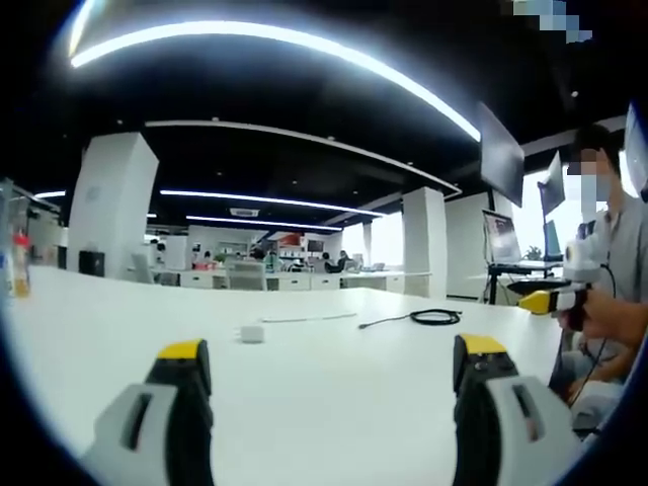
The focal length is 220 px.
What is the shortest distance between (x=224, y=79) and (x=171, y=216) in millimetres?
5040

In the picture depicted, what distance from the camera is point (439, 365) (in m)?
0.263

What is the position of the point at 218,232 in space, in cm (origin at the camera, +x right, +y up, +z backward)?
(-309.4, 28.7, -545.4)

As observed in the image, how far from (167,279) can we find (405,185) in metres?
4.958

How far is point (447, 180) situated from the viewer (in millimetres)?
4106

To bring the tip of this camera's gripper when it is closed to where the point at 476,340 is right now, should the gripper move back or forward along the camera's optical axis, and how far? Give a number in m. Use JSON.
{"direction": "back", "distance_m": 0.047}

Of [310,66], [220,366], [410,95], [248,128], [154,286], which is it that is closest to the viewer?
[220,366]

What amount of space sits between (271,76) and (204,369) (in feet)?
8.405

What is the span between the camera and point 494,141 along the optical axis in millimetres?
632

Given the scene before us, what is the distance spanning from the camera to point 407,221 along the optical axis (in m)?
4.886

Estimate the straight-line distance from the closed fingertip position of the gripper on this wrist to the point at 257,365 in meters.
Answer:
0.236

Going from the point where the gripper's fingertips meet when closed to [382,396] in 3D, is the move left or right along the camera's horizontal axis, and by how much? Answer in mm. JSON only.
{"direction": "right", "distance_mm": 68}

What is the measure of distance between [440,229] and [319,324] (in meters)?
4.698

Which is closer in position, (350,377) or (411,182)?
(350,377)

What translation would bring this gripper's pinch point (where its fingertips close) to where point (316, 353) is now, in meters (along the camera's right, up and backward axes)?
(-0.018, -0.147, -0.219)

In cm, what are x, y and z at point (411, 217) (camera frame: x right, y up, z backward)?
(196.4, 59.8, -475.0)

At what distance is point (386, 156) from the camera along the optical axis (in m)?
3.430

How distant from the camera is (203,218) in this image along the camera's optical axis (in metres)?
5.301

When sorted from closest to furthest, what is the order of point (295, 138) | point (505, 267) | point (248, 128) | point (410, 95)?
point (505, 267), point (410, 95), point (248, 128), point (295, 138)

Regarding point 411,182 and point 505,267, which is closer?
point 505,267

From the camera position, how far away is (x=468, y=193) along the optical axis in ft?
15.073

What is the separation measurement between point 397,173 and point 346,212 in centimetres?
217.8

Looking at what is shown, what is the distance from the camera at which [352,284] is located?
3554mm

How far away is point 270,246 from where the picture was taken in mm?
5926

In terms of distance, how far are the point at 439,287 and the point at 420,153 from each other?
2838 millimetres

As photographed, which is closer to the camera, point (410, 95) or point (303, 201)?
point (410, 95)

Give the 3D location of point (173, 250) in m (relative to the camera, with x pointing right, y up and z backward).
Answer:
(-1.818, -0.095, -2.035)
